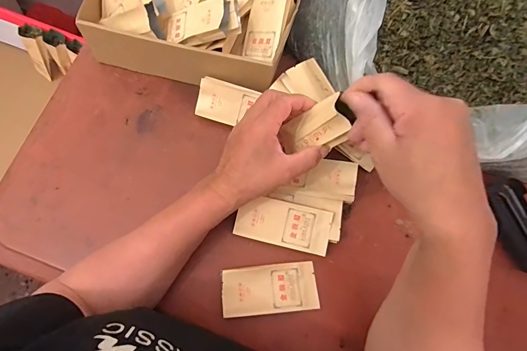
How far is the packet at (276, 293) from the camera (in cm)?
38.5
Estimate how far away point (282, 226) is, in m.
0.401
